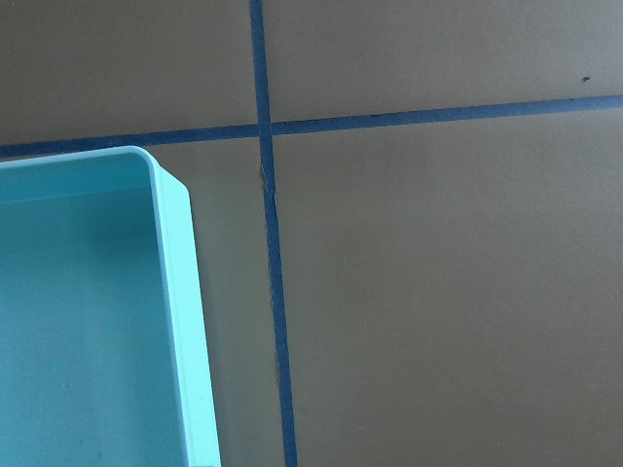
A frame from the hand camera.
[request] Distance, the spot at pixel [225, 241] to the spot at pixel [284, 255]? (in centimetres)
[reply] 4.9 cm
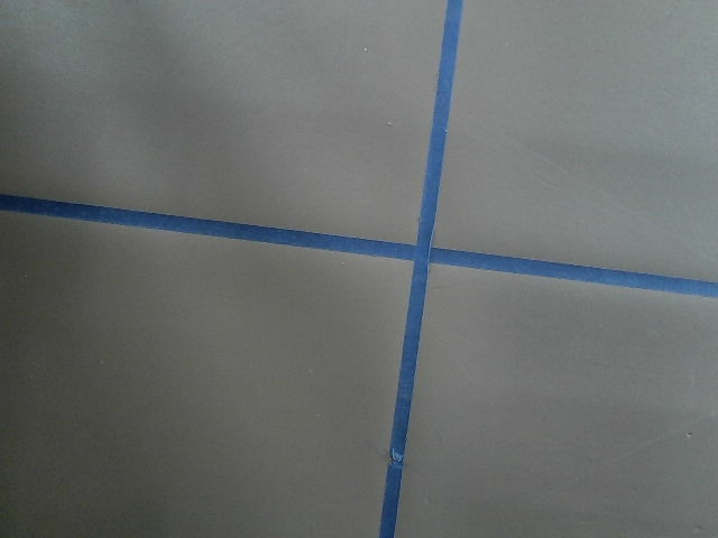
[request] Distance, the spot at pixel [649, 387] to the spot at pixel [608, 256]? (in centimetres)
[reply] 9.1 cm
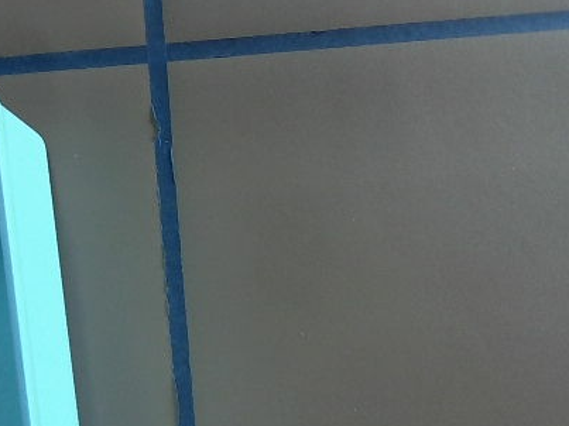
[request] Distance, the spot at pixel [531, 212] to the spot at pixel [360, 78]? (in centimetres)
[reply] 12.1 cm
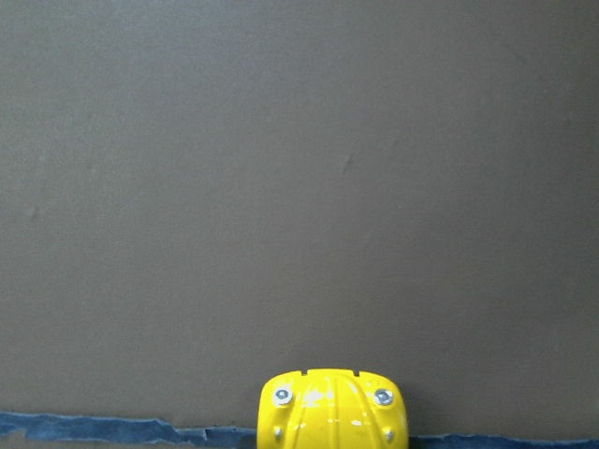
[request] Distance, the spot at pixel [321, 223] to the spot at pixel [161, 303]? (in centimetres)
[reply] 7.0 cm
